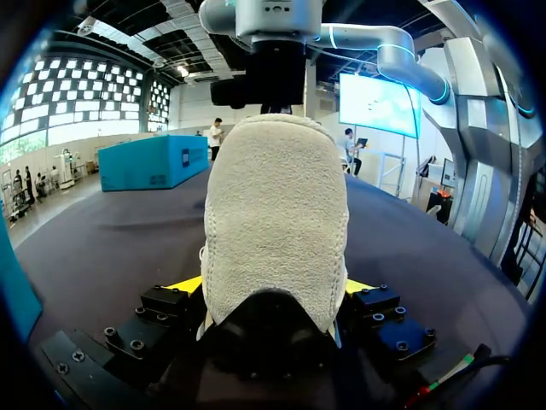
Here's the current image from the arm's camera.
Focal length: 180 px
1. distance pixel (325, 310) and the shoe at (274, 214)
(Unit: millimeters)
52 millimeters.
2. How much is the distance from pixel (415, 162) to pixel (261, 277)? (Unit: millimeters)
3603 millimeters.
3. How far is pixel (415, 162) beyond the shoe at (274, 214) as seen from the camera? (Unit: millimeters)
2345 millimeters.
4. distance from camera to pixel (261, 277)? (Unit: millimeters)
72 millimeters.
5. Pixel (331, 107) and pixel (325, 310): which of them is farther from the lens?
Pixel (331, 107).
